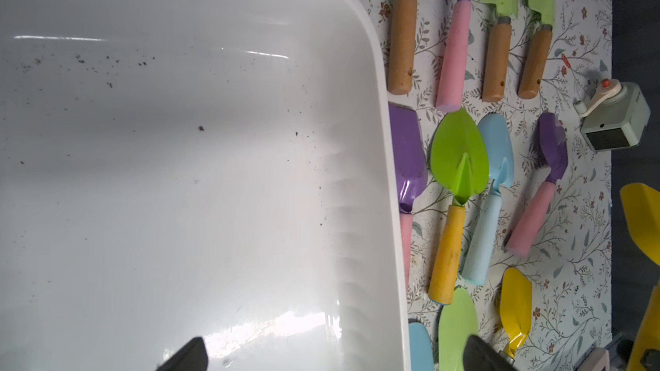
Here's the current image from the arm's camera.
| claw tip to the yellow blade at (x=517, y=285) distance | 35.8 cm |
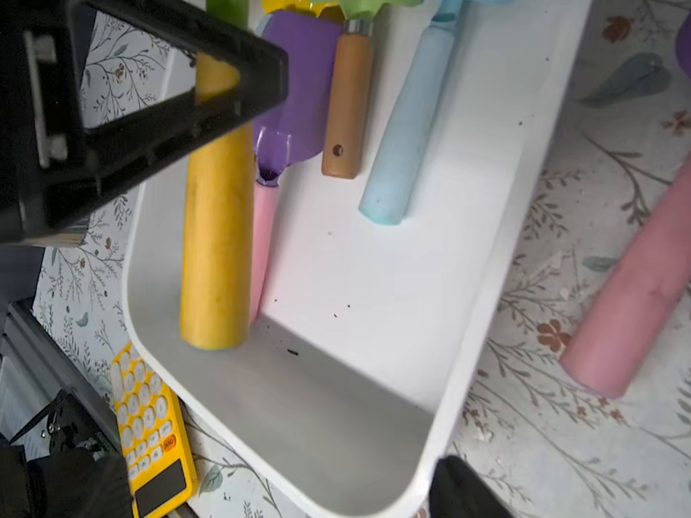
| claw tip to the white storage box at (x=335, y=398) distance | 20.0 cm |
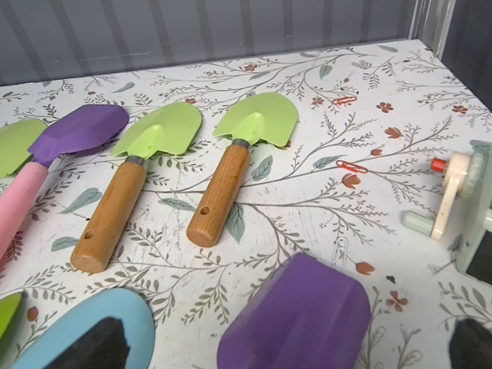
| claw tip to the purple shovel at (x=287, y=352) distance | 8.1 cm |
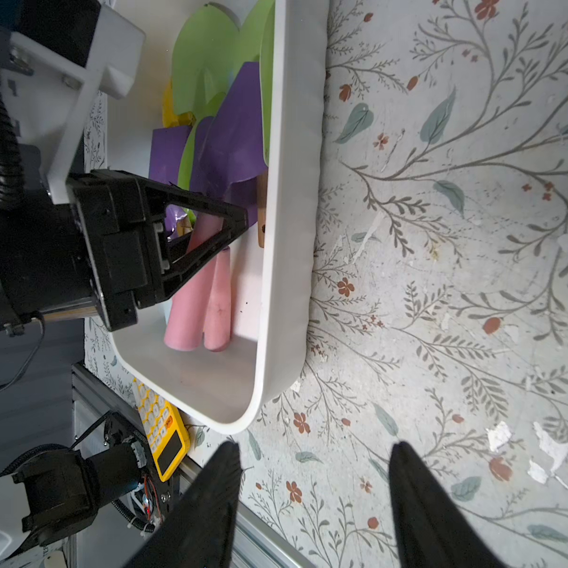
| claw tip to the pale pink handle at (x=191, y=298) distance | 20.5 cm |
